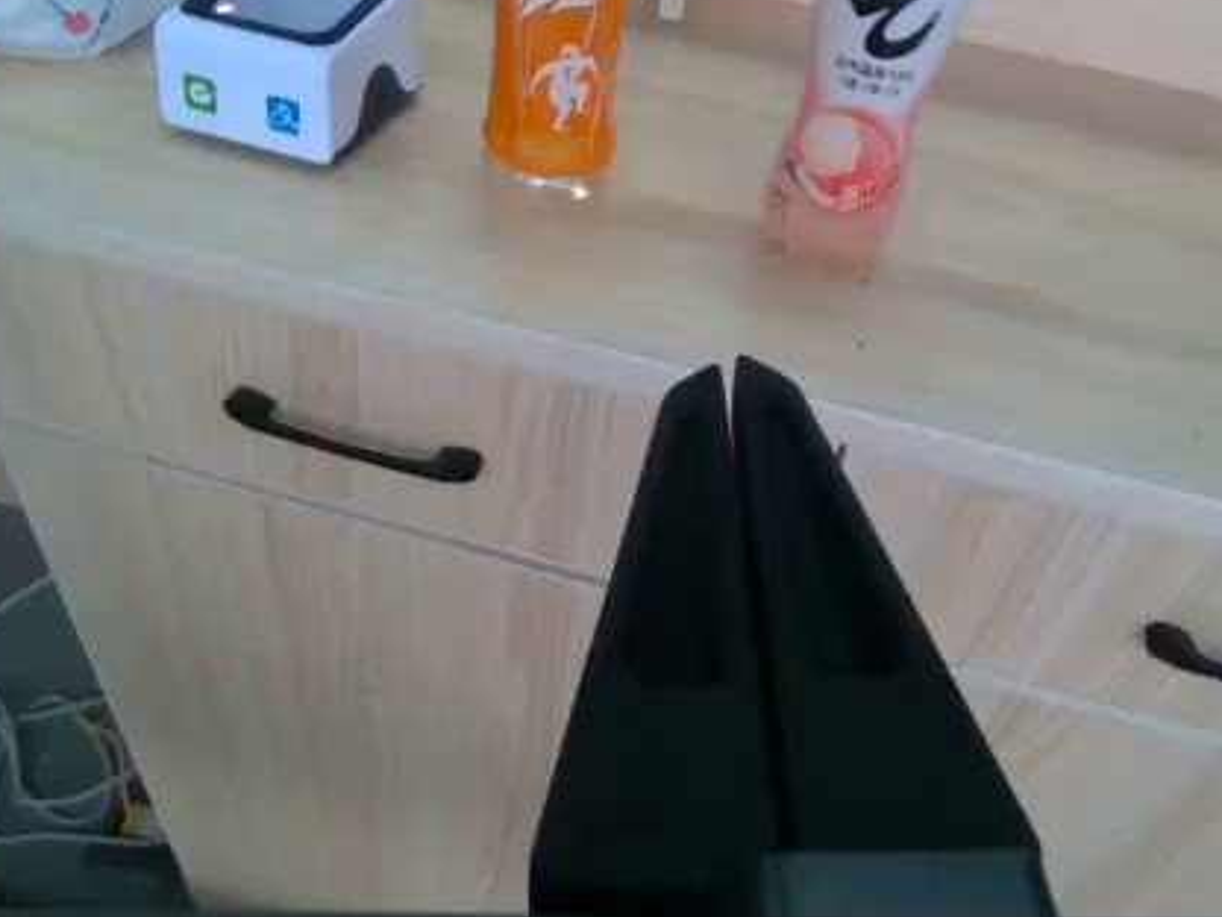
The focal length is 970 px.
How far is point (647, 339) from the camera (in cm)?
43.7
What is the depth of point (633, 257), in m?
0.479
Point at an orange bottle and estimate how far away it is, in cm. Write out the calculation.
Location: (562, 39)
Opposite edges: (494, 45), (620, 54)
Span in the image = √((620 − 494)² + (54 − 45)²) = 126 px
Real span ≈ 5.9 cm
Depth = focal length × real span ÷ span in the image = 970 × 5.9 ÷ 126 = 45.4 cm
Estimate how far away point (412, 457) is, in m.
0.441
